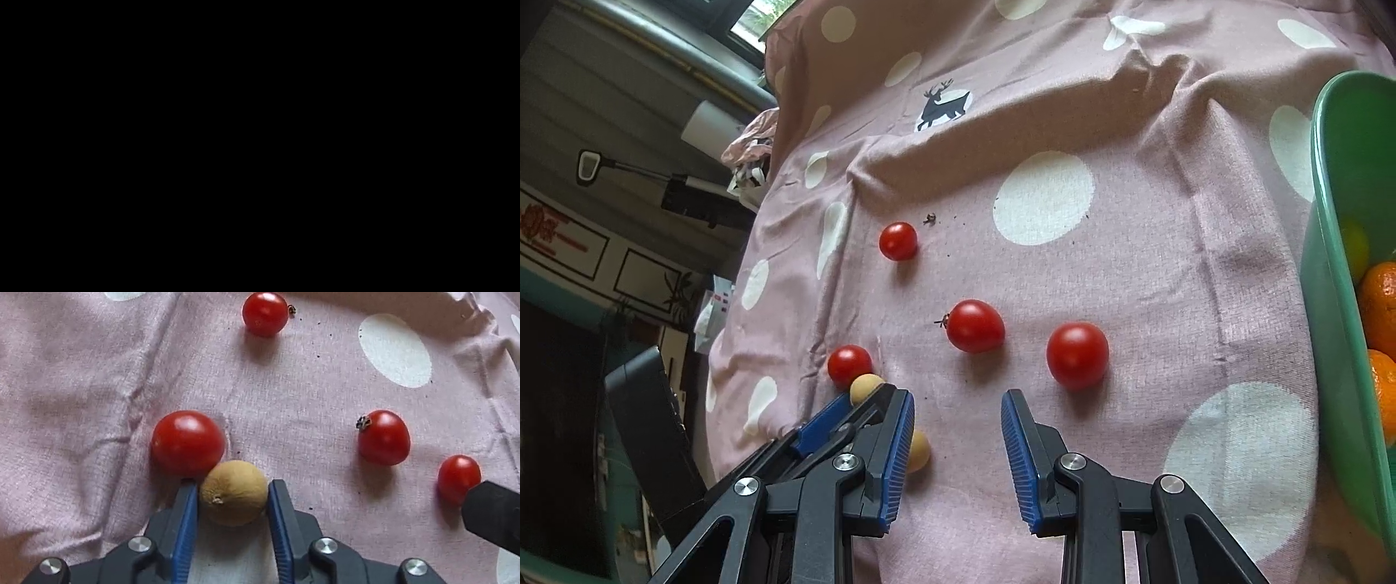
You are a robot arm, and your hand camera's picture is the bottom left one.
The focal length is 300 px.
### To grasp the tan round longan at (233, 494), what opening width is needed?
2.6 centimetres.

### I'd like to know the width of the large red tomato at (188, 442).
2.8 centimetres.

### distance camera the pink spotted cloth at (40, 367)
13.7 centimetres.

